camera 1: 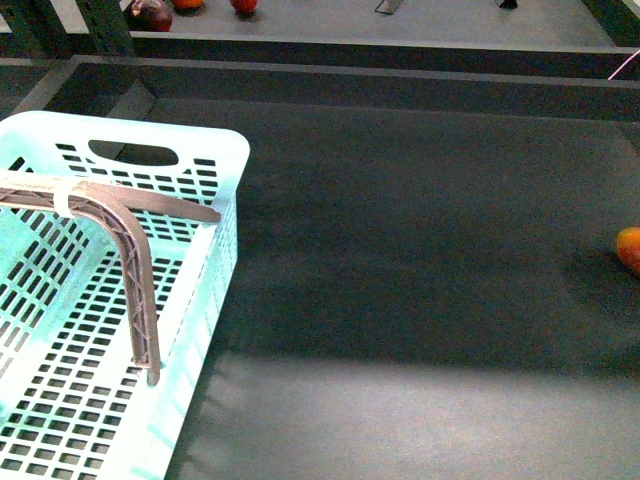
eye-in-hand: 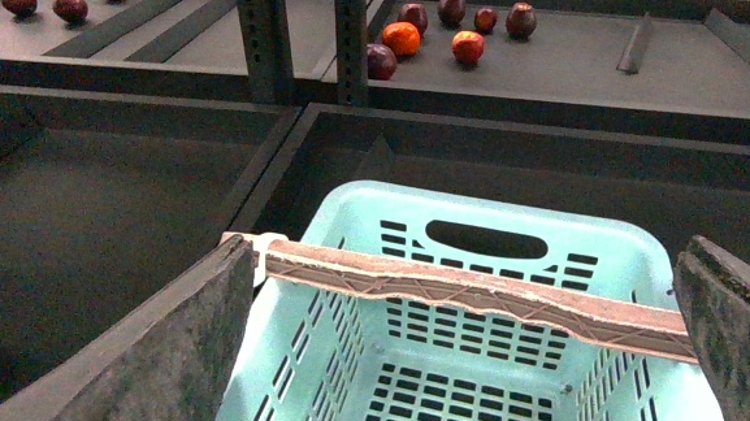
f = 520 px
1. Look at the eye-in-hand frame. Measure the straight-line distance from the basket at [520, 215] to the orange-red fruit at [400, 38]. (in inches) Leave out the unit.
33.2
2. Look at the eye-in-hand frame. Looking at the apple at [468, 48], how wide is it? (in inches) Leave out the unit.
2.9
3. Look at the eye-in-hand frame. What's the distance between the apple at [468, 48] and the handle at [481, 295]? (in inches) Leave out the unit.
38.5
